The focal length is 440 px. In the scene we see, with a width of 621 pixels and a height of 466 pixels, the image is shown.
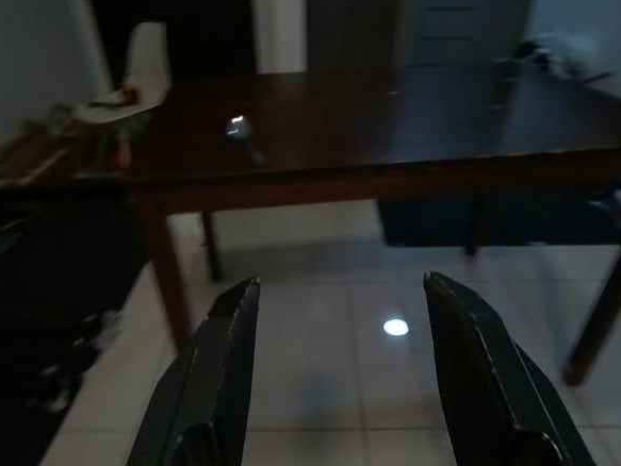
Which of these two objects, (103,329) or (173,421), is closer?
(173,421)

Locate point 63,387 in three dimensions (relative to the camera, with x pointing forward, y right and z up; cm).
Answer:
(102.1, -58.8, -36.9)

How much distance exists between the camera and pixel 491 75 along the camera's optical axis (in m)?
1.00

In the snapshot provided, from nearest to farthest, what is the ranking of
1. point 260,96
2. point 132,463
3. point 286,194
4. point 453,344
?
1. point 132,463
2. point 453,344
3. point 286,194
4. point 260,96

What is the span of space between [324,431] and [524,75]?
91.9cm

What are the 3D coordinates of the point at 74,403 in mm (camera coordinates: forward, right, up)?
(1042, -574, -415)

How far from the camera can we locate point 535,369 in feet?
0.25

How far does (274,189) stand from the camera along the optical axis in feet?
1.94

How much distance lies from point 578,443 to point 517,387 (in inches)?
0.42

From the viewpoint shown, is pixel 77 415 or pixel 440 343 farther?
pixel 77 415

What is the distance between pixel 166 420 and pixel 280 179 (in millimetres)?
526

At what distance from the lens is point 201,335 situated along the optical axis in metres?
0.08

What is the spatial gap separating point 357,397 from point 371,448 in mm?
134

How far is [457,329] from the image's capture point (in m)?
0.09

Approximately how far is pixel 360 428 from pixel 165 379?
0.97m

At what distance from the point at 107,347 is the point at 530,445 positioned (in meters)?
1.31

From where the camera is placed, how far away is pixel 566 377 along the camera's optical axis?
41.84 inches

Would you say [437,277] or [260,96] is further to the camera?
[260,96]

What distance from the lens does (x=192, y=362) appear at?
0.08 m

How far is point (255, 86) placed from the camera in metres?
0.98

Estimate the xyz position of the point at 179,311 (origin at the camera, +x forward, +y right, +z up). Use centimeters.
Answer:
(71.0, -21.5, -12.9)

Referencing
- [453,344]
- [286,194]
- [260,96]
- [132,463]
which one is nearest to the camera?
[132,463]

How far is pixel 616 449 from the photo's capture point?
0.90 m
